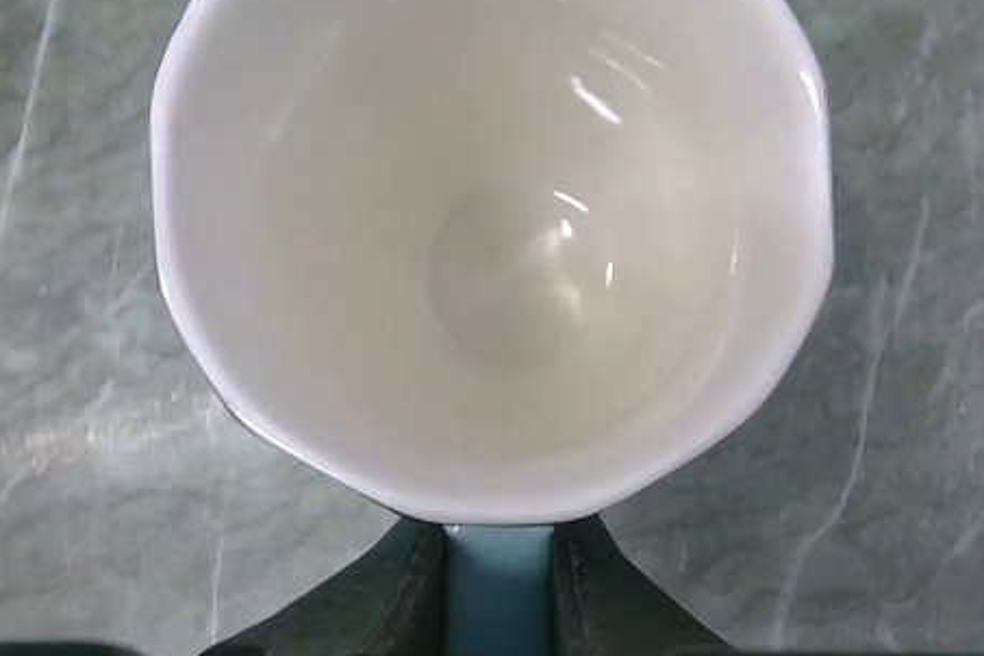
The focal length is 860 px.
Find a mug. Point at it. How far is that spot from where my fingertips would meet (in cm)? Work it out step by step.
Where the fingertips would meet: at (504, 504), depth ~ 14.9 cm
Mug: at (492, 196), depth ~ 13.2 cm
Forward = object depth - fingertip depth = 13.2 - 14.9 = -1.7 cm
Right of the fingertips ~ -0.1 cm
Down from the fingertips ~ -4.9 cm
Straight-line distance = sqrt(forward**2 + right**2 + down**2) = sqrt((-1.7)**2 + (-0.1)**2 + (-4.9)**2) = 5.2 cm
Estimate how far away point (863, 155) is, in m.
0.210
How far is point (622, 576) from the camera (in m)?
0.099
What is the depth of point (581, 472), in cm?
10.4
